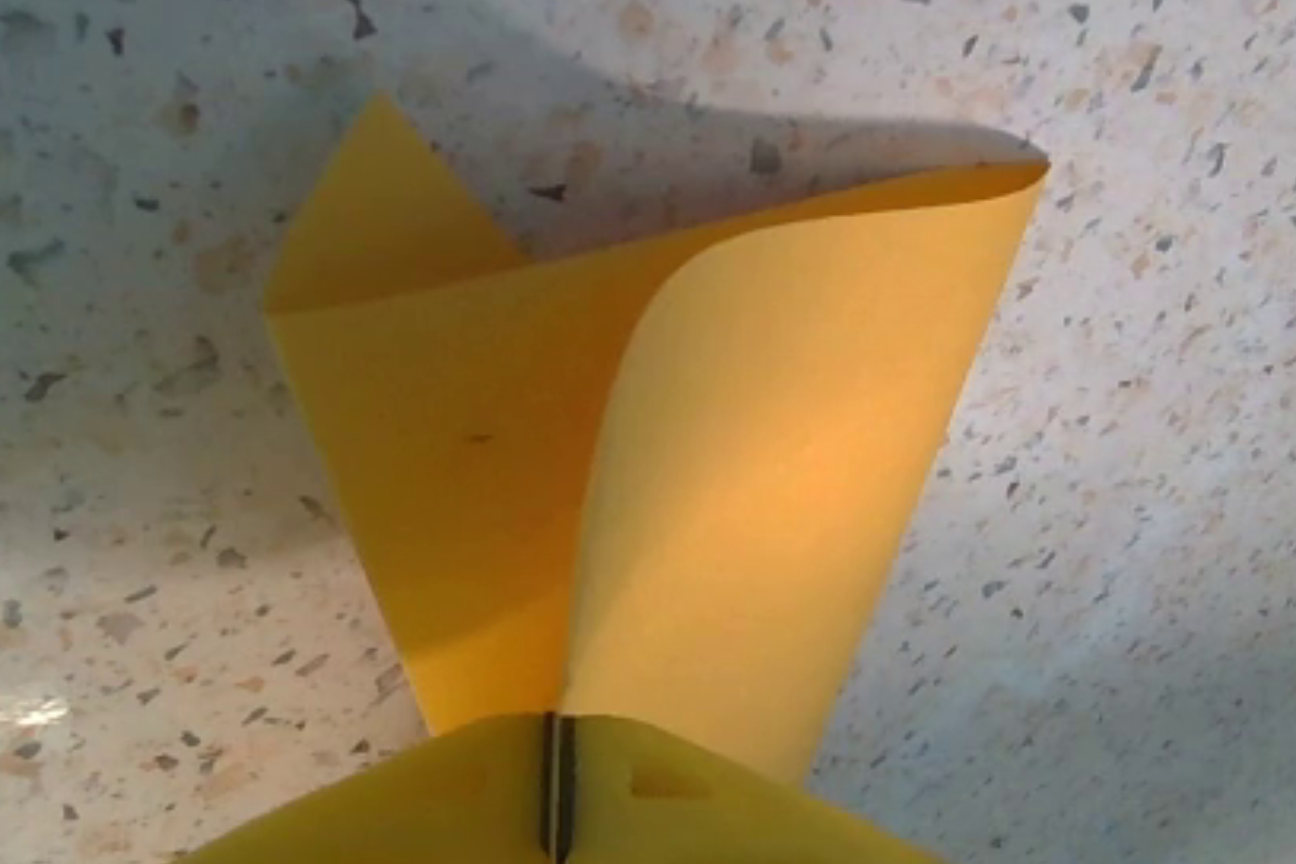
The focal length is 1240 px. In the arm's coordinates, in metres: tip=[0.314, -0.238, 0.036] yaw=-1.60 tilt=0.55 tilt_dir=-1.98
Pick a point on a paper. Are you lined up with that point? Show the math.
Paper: at (624, 465)
Spot straight below the gripper: (432, 578)
Gap right in the picture ≈ 0.018 m
Gap up in the picture ≈ 0.007 m
Picture right, in the arm's axes = (cos(yaw), sin(yaw)) = (cos(-1.60), sin(-1.60)) = (-0.029, -1.000)
Picture up, in the arm's axes = (-sin(yaw), cos(yaw)) = (1.000, -0.029)
Move = gap right × picture right + gap up × picture up = 0.018 × (-0.029, -1.000) + 0.007 × (1.000, -0.029) = (0.006, -0.018) m
New position = tip + move = (0.314, -0.238) + (0.006, -0.018) = (0.320, -0.256) m
Length of the move = √(0.006² + (-0.018)²) = 0.019 m
Lined up (within 0.02 m)? 0.019 < 0.02, so yes
